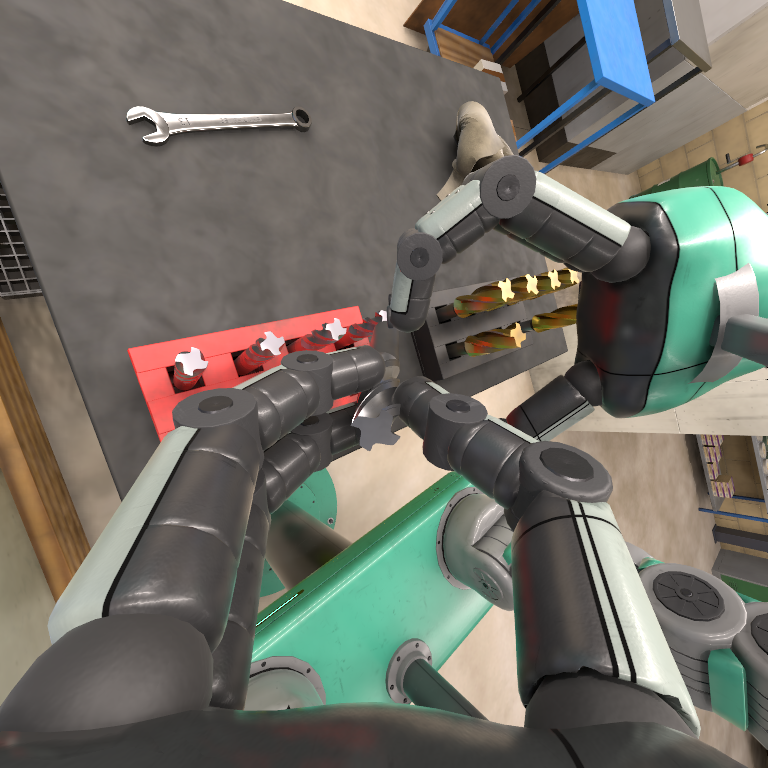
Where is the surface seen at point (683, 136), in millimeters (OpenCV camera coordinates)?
(2600, -2148, 2884)

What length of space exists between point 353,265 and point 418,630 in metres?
0.581

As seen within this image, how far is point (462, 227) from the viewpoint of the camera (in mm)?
111

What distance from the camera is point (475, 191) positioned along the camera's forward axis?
4.21 inches

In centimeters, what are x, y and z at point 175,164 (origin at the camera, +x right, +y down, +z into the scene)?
(-18.3, -19.3, 29.2)

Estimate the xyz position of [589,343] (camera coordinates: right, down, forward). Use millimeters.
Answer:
(93, -18, 150)

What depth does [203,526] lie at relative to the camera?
4.9 centimetres

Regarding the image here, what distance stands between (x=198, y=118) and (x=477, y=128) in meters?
0.337

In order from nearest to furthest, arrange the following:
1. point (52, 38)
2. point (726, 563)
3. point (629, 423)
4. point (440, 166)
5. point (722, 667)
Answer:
1. point (52, 38)
2. point (722, 667)
3. point (440, 166)
4. point (629, 423)
5. point (726, 563)

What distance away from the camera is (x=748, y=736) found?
390.0 cm

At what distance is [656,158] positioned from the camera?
3.231 m

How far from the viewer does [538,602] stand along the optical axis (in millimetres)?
55

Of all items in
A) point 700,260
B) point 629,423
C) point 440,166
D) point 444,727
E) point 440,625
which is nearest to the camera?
point 444,727

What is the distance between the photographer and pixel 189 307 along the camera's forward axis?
28.8 centimetres

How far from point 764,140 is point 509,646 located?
4563mm

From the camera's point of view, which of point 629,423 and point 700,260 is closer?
point 700,260

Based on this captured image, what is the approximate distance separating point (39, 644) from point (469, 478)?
40.66 inches

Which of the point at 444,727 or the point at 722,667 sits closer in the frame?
the point at 444,727

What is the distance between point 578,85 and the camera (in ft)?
7.267

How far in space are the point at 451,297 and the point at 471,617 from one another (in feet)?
1.922

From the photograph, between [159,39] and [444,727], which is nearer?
[444,727]

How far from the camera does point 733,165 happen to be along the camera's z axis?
9.617 feet

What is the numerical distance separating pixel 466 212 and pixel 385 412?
71 mm
